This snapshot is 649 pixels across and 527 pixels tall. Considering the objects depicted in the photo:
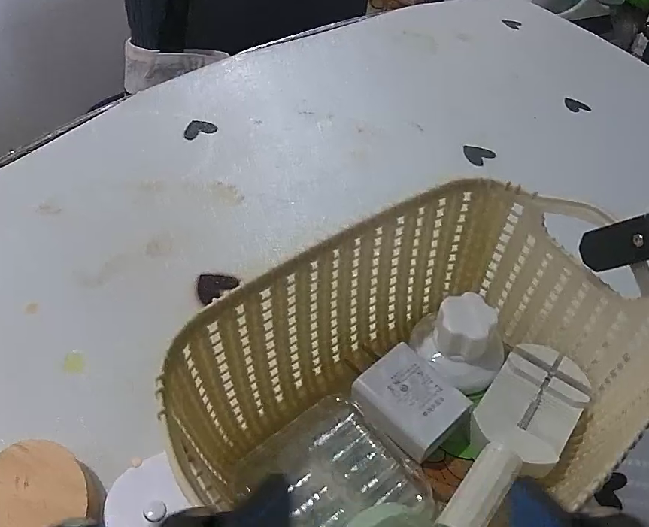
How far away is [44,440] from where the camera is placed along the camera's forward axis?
262mm

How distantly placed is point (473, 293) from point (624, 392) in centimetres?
8.8

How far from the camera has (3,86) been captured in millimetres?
884

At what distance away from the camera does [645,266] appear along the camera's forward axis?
209 millimetres

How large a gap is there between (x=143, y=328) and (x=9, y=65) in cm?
84.3

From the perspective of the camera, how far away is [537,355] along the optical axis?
10.22 inches

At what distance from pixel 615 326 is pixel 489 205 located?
0.271 ft

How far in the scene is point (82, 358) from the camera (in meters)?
0.297

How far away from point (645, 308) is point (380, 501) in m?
0.145

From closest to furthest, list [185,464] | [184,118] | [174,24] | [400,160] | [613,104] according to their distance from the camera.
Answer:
[185,464] → [400,160] → [184,118] → [613,104] → [174,24]

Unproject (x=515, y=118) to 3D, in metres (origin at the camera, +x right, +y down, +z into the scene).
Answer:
(0.165, -0.134, 0.471)

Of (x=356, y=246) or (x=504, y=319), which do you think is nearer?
(x=356, y=246)

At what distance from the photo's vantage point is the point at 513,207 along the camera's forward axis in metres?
0.256

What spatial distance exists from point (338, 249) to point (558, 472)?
142 mm

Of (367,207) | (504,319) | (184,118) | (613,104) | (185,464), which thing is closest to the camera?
(185,464)

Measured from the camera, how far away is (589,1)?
1.559 metres

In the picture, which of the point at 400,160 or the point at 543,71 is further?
the point at 543,71

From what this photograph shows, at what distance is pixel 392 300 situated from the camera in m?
0.266

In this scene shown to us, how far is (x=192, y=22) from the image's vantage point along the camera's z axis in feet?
2.071

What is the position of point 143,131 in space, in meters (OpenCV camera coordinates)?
(-0.151, -0.113, 0.442)

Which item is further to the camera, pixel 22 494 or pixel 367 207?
pixel 367 207

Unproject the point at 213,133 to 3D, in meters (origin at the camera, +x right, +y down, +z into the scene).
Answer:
(-0.090, -0.106, 0.439)

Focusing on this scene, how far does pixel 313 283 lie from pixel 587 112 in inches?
15.76
